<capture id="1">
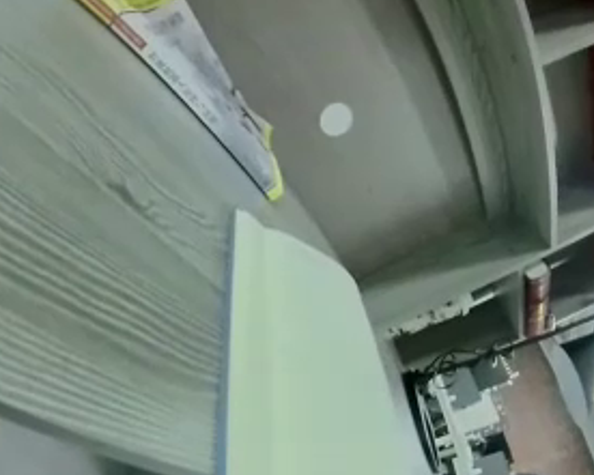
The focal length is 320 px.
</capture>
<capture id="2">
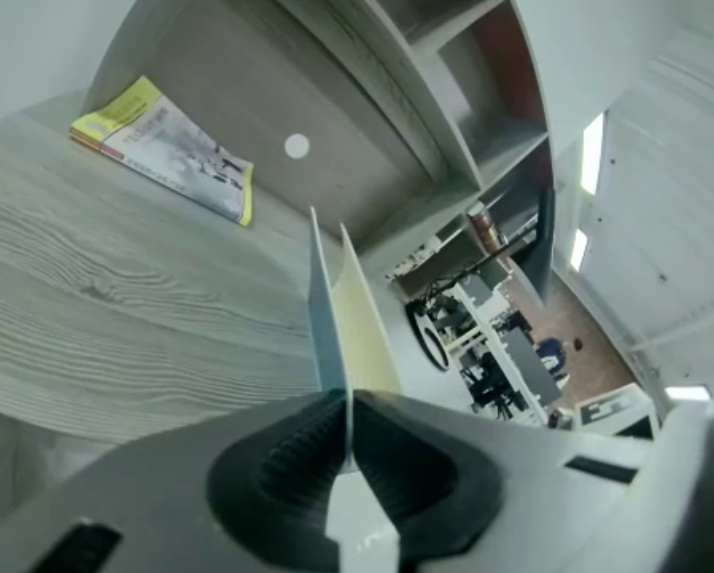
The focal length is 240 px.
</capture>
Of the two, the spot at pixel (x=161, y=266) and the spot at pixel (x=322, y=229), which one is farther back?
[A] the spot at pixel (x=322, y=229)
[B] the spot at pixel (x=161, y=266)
A

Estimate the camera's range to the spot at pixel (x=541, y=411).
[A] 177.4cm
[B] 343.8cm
A

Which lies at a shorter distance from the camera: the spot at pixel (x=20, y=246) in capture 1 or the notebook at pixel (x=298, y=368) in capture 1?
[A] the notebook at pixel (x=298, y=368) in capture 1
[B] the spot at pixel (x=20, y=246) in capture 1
B

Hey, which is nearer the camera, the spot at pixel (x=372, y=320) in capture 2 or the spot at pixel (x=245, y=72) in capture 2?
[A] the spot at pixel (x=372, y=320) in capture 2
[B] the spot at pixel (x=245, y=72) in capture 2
A

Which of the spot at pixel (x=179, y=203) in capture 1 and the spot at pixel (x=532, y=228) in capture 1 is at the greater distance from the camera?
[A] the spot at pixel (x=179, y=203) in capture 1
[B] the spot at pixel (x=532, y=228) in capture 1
B

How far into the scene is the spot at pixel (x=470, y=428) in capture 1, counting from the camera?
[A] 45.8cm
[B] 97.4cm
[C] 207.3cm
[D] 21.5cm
C

